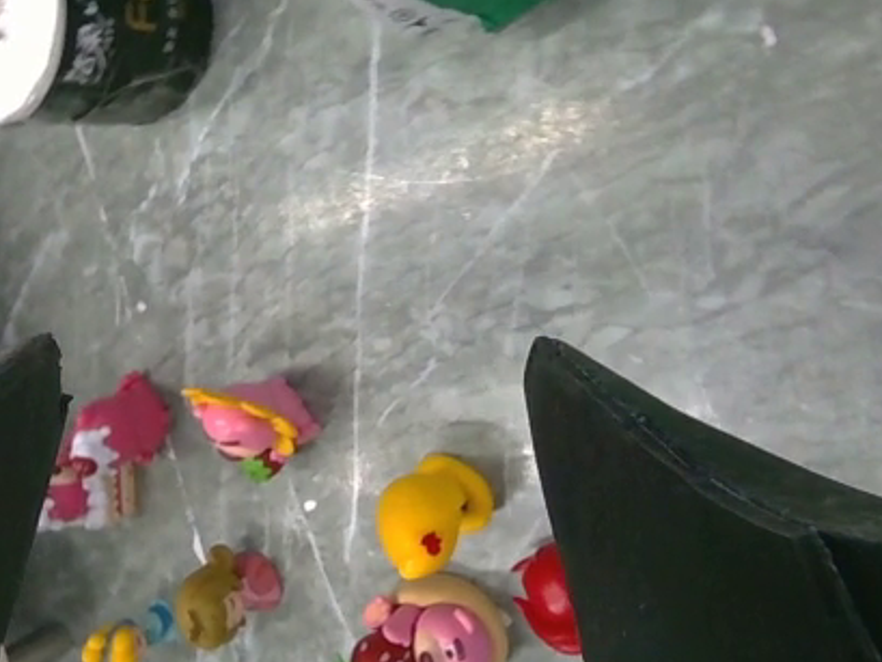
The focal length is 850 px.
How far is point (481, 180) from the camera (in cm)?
35.6
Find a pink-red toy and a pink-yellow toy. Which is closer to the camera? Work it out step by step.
Pink-red toy: at (117, 432), depth ≈ 43.5 cm
Pink-yellow toy: at (255, 421), depth ≈ 37.8 cm
Comparison: 37.8 < 43.5
Closer to the camera: pink-yellow toy
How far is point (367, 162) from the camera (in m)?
0.384
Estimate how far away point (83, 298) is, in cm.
49.9
